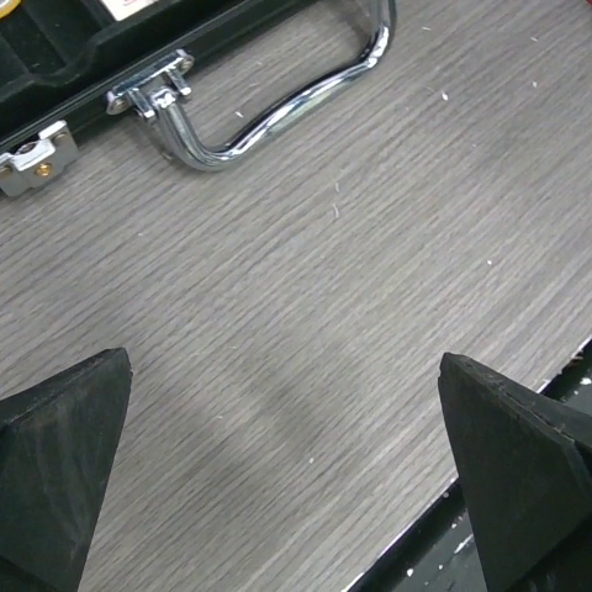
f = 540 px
The forward distance from the fingertips along the approach axis to the curved chrome handle at (159, 107) is 8 cm.
In the left-right direction, the curved chrome handle at (159, 107) is displaced from the claw by 4 cm to the left.
